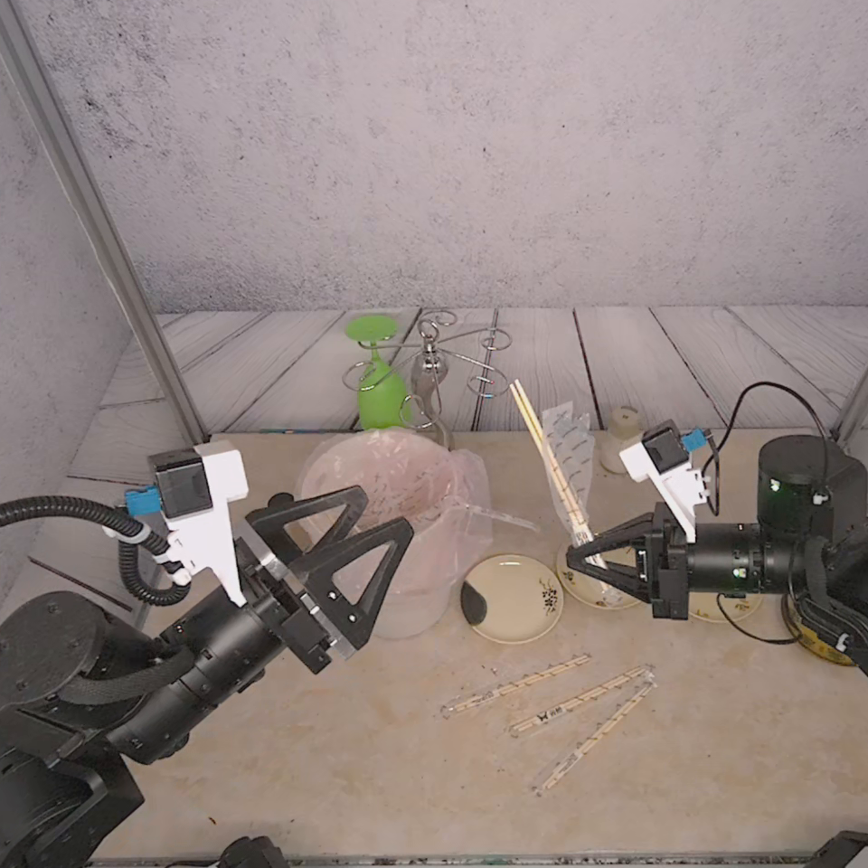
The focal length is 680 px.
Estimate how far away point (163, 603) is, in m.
0.402
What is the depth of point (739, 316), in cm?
109.3
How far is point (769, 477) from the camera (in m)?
0.486
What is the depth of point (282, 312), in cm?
108.7
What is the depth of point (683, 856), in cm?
81.4
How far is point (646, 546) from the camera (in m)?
0.545
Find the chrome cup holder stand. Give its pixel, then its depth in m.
(432, 352), 0.926 m
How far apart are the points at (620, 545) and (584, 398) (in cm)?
69.1
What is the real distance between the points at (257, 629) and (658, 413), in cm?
99.0
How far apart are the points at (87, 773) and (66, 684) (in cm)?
8.5
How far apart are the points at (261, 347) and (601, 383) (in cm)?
58.0
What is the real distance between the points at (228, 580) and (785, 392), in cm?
36.5
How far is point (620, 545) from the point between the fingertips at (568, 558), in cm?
5.3
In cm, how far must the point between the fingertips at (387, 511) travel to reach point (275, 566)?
8.3
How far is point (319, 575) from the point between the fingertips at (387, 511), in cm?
8.4
